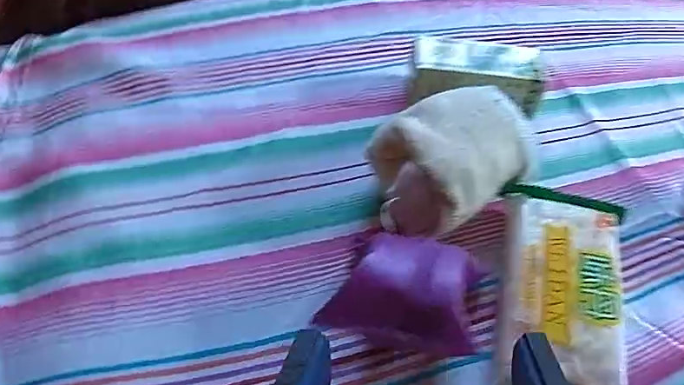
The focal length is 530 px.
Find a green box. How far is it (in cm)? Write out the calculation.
Pixel: (480, 69)
Endpoints: (409, 67), (544, 84)
Apparent size = √((544 - 409)² + (84 - 67)²) = 136 px
True size ≈ 7.3 cm
Depth = focal length · true size / apparent size = 530 · 7.3 / 136 = 28.4 cm
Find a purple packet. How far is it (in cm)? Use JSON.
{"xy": [408, 296], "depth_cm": 17.6}
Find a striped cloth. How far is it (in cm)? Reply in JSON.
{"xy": [119, 152], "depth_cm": 23.8}
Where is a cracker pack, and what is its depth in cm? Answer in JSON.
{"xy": [568, 291], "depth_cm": 19.9}
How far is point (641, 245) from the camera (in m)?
0.249
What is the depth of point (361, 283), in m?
0.178
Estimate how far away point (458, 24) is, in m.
0.350
